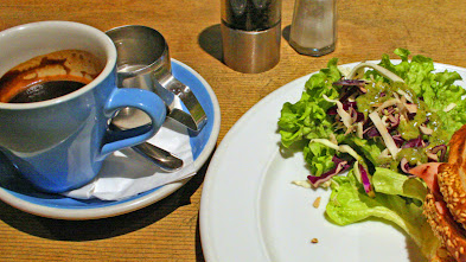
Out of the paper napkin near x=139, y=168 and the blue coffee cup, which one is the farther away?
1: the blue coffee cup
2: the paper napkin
2

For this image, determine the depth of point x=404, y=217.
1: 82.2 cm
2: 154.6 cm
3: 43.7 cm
3

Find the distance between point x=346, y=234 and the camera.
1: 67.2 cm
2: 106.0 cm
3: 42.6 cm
3

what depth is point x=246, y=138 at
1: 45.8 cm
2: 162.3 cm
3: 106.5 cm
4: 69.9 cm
1

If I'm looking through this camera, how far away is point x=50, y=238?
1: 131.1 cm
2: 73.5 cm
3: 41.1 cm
3

